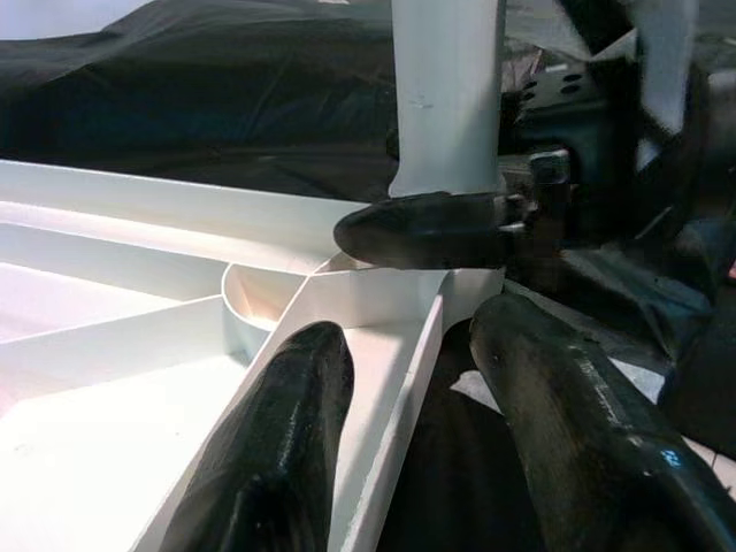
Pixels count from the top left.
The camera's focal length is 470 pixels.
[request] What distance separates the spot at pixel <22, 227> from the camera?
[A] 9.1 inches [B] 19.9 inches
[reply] [A] 9.1 inches
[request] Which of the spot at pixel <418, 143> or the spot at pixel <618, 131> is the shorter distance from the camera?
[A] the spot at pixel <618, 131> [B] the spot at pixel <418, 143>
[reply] [A] the spot at pixel <618, 131>
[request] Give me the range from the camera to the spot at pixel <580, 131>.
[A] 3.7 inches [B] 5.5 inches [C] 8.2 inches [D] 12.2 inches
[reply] [B] 5.5 inches
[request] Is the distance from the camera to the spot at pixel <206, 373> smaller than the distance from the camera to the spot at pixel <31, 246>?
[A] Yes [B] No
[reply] [A] Yes
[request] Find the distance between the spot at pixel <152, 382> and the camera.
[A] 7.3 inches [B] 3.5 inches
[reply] [A] 7.3 inches
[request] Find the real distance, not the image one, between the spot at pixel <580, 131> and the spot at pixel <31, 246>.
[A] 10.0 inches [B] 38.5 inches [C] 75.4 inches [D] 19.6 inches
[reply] [A] 10.0 inches
